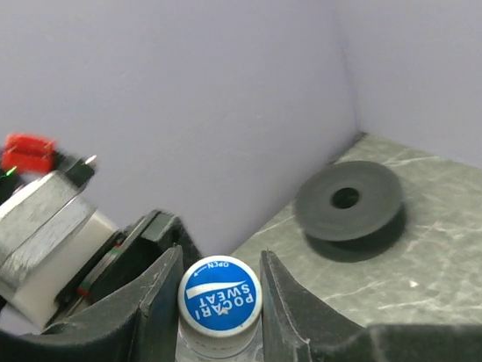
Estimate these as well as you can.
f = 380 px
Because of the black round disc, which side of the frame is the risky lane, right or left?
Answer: right
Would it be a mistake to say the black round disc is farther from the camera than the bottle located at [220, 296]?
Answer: no
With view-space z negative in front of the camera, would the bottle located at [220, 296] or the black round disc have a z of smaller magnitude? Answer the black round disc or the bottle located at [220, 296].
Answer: the bottle
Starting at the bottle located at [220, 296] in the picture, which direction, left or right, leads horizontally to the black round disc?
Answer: right
